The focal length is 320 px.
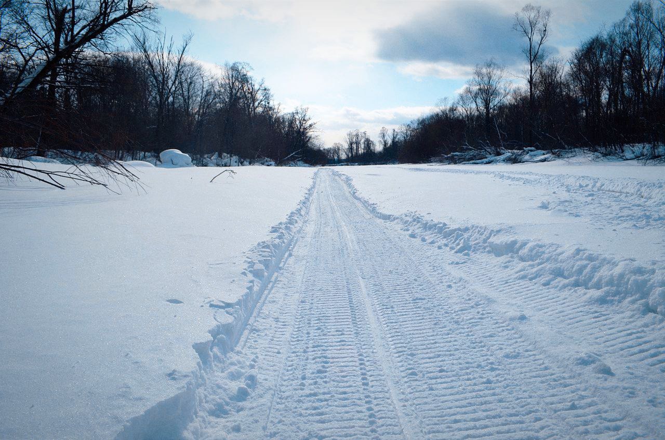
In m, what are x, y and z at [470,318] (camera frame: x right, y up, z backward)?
(1.54, -1.10, -3.53)

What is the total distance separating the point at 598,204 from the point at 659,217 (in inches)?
63.6

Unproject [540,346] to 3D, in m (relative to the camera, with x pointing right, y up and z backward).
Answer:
(1.93, -1.17, -2.92)

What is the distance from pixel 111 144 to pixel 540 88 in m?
43.5

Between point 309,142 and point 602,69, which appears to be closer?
point 602,69

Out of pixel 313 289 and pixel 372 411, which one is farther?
pixel 313 289

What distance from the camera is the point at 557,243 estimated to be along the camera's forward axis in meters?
4.98

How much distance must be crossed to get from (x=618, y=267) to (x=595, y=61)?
29297 millimetres

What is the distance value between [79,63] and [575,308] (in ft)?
28.9

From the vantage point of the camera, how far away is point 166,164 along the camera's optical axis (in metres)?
26.6

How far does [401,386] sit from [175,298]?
8.38 feet

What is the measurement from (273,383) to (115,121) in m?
6.91

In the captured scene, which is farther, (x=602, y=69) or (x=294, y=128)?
(x=294, y=128)

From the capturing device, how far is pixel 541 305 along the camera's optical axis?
362cm

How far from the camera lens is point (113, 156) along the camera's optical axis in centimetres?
612

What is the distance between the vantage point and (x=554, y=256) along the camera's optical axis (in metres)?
4.57

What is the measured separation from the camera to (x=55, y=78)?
5.83m

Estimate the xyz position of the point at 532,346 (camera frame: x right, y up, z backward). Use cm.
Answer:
(187, -118, -296)

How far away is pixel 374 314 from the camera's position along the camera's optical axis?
3.68 metres

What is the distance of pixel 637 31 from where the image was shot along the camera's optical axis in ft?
78.1

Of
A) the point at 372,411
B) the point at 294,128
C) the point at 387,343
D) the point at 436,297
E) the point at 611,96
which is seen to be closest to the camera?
the point at 372,411

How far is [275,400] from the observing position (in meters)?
2.45

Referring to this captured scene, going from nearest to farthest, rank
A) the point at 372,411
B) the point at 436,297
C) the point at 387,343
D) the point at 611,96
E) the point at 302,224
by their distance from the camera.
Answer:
the point at 372,411, the point at 387,343, the point at 436,297, the point at 302,224, the point at 611,96
